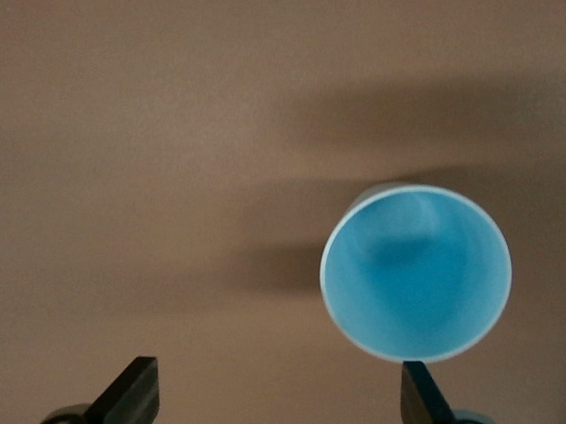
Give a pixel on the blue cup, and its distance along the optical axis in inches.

(417, 272), 9.3 inches

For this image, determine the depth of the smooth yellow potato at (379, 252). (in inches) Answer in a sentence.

This image doesn't seem to have a smooth yellow potato in it.

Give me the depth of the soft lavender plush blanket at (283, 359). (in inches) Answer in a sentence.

I can't tell, because I don't see any soft lavender plush blanket.

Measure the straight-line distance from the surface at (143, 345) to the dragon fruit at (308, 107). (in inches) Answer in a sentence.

The camera can't see the dragon fruit from here.

